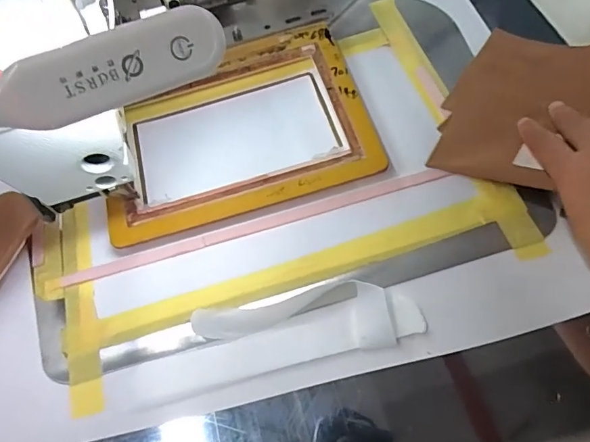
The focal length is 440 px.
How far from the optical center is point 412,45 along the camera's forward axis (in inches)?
16.74

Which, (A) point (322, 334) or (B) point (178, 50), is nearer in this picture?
(B) point (178, 50)

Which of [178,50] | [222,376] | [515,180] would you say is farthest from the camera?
[515,180]

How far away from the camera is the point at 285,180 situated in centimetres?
35.1

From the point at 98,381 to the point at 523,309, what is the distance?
303 millimetres

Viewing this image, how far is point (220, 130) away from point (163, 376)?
0.218 meters

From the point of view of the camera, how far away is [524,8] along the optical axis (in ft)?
1.438

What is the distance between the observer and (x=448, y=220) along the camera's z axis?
0.344m

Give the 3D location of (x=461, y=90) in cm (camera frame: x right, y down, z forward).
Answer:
(14.7, -11.6, 39.4)

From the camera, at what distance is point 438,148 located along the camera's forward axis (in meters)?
0.371

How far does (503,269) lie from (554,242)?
0.044 metres

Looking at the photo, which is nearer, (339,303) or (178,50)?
(178,50)

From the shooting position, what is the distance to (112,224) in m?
0.343

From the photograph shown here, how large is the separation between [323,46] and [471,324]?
0.891 ft

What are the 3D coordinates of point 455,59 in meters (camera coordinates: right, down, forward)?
(0.149, -0.151, 0.415)

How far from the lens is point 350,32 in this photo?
1.444 feet

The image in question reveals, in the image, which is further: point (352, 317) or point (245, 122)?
point (245, 122)

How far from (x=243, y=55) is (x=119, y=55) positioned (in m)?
0.247

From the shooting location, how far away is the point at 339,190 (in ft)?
1.174

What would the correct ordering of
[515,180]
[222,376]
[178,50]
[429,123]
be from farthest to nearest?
1. [429,123]
2. [515,180]
3. [222,376]
4. [178,50]

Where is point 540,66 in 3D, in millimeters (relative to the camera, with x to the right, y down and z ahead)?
(212, -134, 388)

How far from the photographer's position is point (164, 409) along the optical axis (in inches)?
11.74

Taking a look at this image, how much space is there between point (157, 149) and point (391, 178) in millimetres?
204
